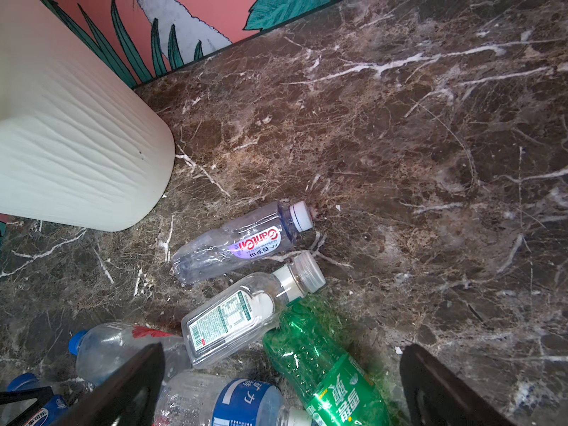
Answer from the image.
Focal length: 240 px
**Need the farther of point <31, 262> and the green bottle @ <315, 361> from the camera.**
point <31, 262>

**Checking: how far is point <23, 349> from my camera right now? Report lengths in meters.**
0.41 meters

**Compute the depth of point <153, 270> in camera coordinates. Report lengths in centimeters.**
37 centimeters

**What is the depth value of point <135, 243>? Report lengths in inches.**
16 inches

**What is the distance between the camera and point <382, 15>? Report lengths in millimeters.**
361 millimeters

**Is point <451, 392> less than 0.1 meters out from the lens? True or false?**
true

